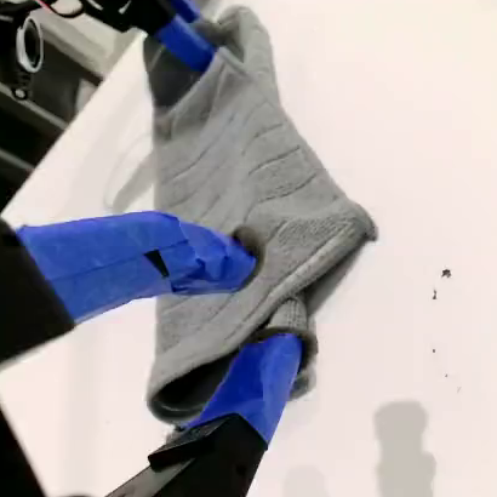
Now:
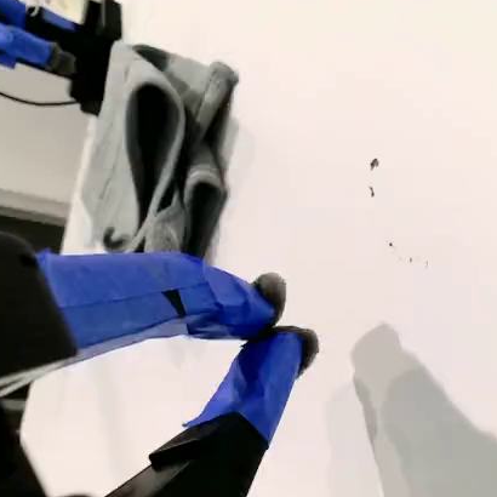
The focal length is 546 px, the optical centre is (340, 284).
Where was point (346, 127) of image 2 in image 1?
[434, 228]
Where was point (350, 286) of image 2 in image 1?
[384, 363]
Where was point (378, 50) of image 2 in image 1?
[491, 183]
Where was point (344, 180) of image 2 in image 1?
[415, 271]
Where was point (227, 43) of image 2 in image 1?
[349, 69]
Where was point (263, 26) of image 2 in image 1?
[392, 82]
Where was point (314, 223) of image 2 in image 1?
[371, 289]
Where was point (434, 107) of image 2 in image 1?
out of view
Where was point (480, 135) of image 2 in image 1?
out of view
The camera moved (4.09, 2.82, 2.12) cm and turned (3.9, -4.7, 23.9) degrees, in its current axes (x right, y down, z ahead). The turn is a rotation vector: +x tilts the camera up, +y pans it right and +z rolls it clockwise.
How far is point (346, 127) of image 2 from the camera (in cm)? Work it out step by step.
In image 1: (434, 228)
Lens distortion: small
Corrected for the turn = (434, 228) rotated by (-3.9, 4.7, -23.9) degrees = (455, 221)
Disparity in x = 455 - 346 = 109 px
Pixels from centre = 455 - 340 = 115 px
Depth = (focal length * move right - pixels from centre * move ahead) / disparity = (546 * 4.09 - 115 * 2.12) / 109 = (2233.14 - 243.8) / 109 = 1989.34 / 109 = 18.3 cm
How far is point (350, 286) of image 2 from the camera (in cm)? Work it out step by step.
In image 1: (384, 363)
Lens distortion: small
Corrected for the turn = (384, 363) rotated by (-3.9, 4.7, -23.9) degrees = (466, 367)
Disparity in x = 466 - 350 = 116 px
Pixels from centre = 466 - 340 = 126 px
Depth = (focal length * move right - pixels from centre * move ahead) / disparity = (546 * 4.09 - 126 * 2.12) / 116 = (2233.14 - 267.12) / 116 = 1966.02 / 116 = 16.9 cm
